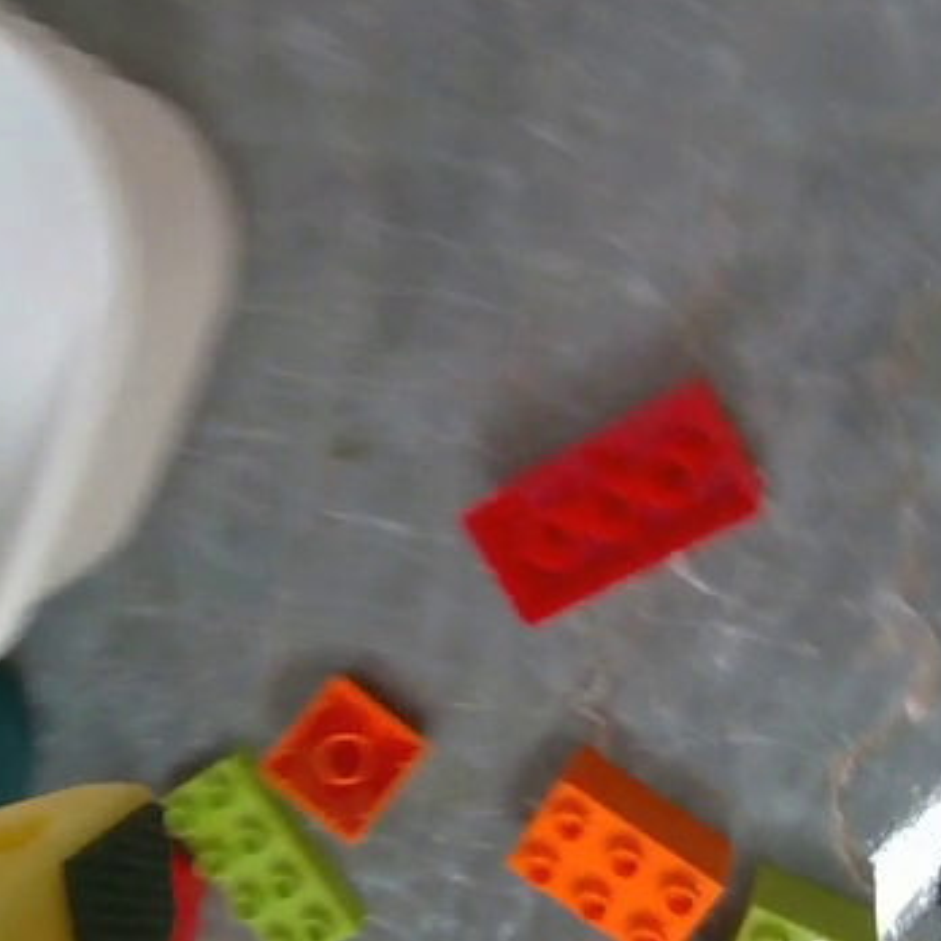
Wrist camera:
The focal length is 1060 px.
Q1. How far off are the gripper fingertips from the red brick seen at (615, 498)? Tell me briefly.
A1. Measured from the fingertips, the red brick seen at (615, 498) is 15 centimeters away.

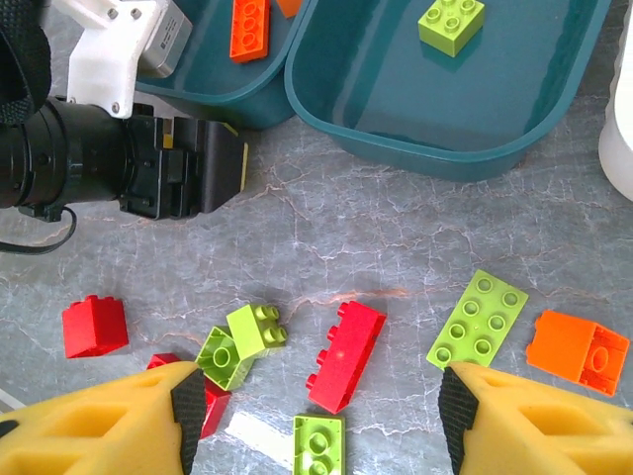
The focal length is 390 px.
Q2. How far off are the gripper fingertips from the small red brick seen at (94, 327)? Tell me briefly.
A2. Measured from the fingertips, the small red brick seen at (94, 327) is 27 centimeters away.

